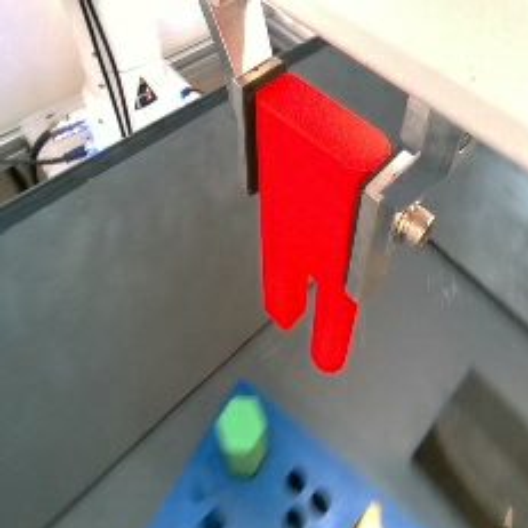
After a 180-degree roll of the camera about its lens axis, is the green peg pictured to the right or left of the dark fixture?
Right.
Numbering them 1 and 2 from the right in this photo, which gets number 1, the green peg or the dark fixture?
The dark fixture.
